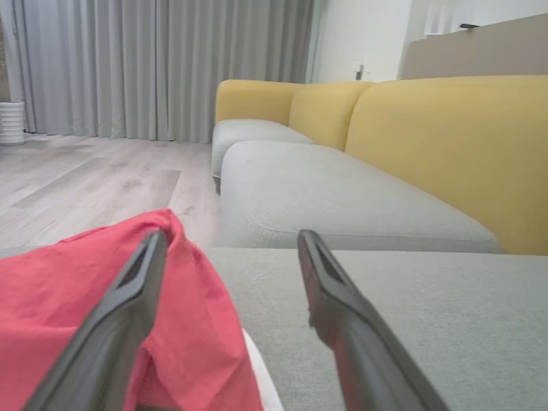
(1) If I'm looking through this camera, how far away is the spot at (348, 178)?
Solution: About 0.962 meters.
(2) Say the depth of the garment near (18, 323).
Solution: About 0.165 meters.
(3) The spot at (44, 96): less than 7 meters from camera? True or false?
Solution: True.
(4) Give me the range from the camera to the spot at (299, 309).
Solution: About 0.330 meters.
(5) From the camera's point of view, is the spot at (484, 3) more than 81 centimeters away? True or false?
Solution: True.
